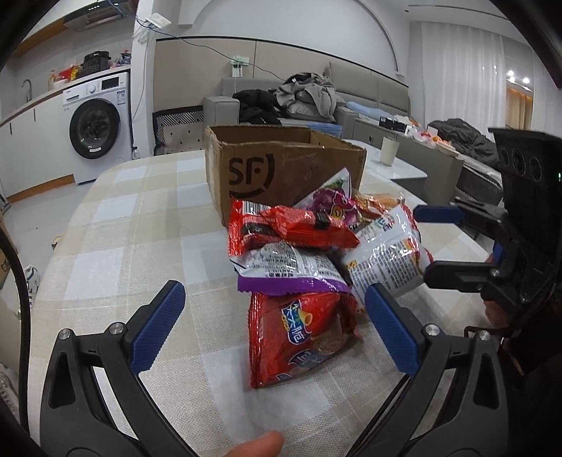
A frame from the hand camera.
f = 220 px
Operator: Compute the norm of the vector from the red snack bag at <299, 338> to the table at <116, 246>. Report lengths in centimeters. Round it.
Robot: 30 centimeters
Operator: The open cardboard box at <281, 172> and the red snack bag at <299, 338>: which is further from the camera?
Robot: the open cardboard box
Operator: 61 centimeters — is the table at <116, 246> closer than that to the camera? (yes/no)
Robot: yes
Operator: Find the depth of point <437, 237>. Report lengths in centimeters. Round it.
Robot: 37 centimeters
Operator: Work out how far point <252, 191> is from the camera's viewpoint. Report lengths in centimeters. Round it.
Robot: 30 centimeters
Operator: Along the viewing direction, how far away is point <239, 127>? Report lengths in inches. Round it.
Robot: 16 inches
